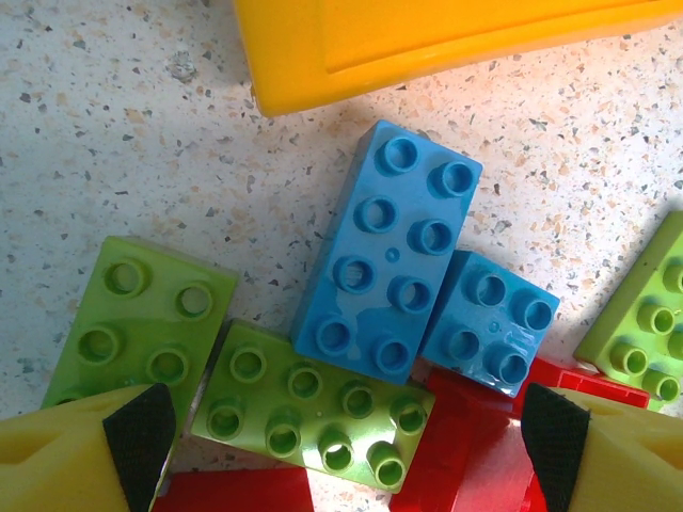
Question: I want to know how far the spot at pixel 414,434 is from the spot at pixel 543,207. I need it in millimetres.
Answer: 83mm

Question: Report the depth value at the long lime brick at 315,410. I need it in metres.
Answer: 0.114m

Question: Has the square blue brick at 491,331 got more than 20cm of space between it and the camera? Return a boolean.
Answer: false

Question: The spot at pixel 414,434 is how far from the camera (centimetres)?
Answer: 12.0cm

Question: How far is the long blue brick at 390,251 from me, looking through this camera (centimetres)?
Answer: 10.7cm

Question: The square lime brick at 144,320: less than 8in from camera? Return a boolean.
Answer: true

